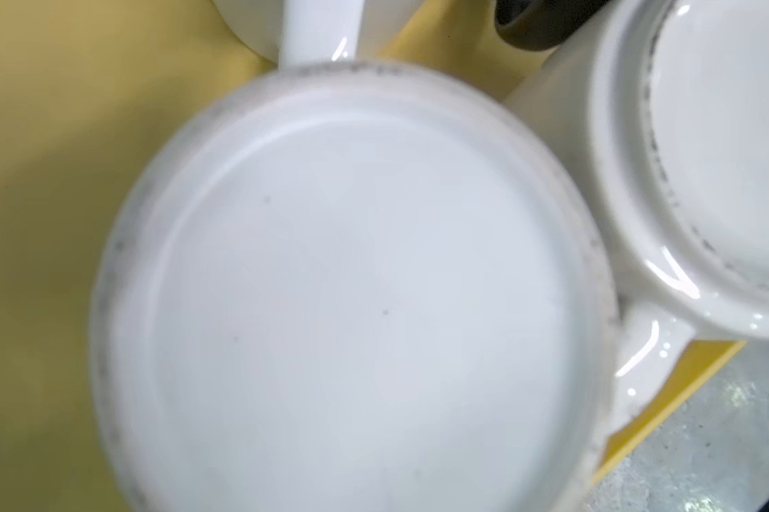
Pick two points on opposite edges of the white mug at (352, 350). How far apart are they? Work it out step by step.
Actual size: about 6.7 cm
Edge pixels: (90, 328), (614, 373)
Size in pixels = sqrt((614 - 90)^2 + (373 - 328)^2) = 526 px
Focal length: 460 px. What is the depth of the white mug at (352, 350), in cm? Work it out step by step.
Distance = focal length * actual size / size in pixels = 460 * 6.7 / 526 = 5.9 cm
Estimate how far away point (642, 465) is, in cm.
17.2
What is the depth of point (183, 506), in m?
0.05
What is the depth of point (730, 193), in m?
0.09
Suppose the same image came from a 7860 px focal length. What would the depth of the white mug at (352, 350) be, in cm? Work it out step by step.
Distance = focal length * actual size / size in pixels = 7860 * 6.7 / 526 = 100.1 cm
